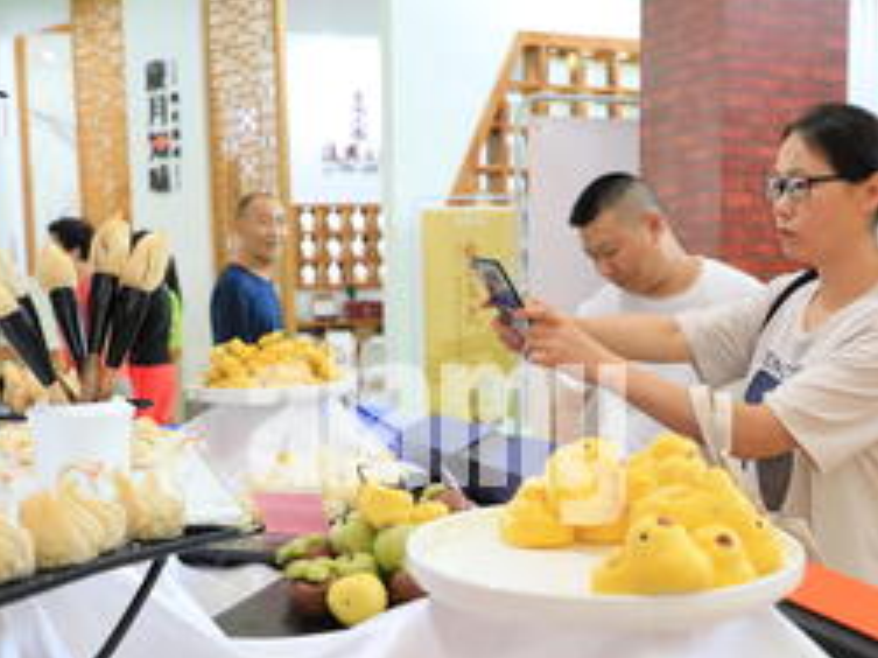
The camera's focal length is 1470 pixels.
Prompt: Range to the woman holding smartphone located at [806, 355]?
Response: 2.5 m

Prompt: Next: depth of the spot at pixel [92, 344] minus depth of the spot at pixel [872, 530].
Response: -0.6 m

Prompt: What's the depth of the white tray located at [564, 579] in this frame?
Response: 1.5 m

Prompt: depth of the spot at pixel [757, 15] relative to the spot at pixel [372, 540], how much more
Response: 3.9 m

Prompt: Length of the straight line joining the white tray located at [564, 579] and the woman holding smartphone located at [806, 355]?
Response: 1.1 m

